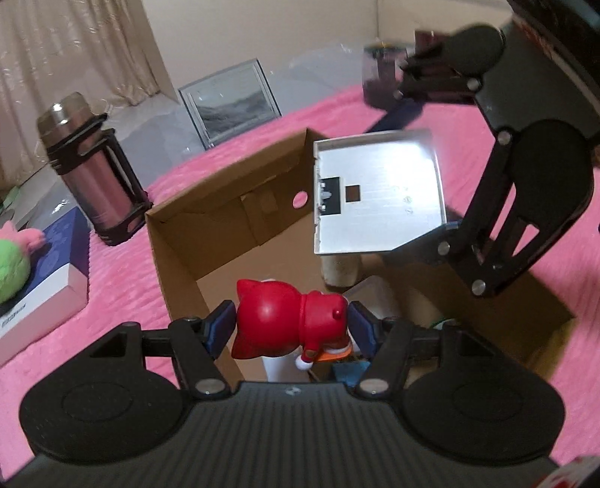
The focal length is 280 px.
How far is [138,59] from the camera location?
4.015 ft

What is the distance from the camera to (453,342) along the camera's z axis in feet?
0.24

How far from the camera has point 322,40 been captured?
1.16 metres

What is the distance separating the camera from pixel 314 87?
0.78m

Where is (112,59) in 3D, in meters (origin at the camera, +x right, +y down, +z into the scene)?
(-1.090, -1.082, 1.171)

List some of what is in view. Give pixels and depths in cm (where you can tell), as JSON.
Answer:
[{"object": "open cardboard box", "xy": [176, 262]}, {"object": "dark jar", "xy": [378, 82], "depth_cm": 55.3}, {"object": "steel thermos", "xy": [90, 169], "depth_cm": 36.5}, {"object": "red cat figurine", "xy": [285, 323], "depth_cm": 14.2}]

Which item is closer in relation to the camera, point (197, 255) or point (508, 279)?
point (508, 279)

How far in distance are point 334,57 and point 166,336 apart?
4.092 feet

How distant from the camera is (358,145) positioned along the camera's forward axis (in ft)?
0.66

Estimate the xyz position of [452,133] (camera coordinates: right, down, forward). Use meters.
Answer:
(0.315, -0.206, 0.463)

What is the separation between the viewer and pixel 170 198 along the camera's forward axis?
0.27m

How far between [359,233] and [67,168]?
1.469 ft

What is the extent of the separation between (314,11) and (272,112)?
2.964 ft

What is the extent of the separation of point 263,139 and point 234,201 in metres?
0.30

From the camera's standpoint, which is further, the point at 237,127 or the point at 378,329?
the point at 237,127

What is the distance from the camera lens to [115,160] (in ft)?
1.33

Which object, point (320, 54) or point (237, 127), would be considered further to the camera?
point (320, 54)

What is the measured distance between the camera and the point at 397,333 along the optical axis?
3.52 inches
